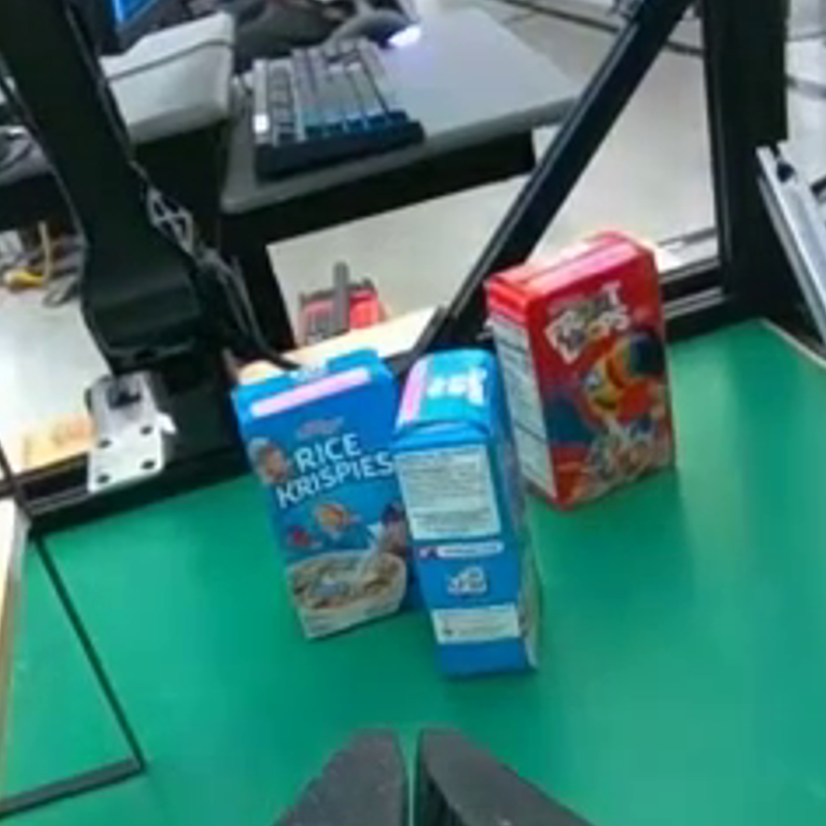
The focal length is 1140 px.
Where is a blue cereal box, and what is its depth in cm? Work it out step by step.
Pixel: (460, 495)
Opposite edges: (435, 354), (495, 671)
Apparent size = √((495 − 435)² + (671 − 354)²) = 323 px
Actual size ≈ 13.9 cm
Distance = focal length × actual size / apparent size = 1140 × 13.9 / 323 = 49.1 cm
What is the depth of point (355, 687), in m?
0.53
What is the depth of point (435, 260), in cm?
277.1
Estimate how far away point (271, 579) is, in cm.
61.6
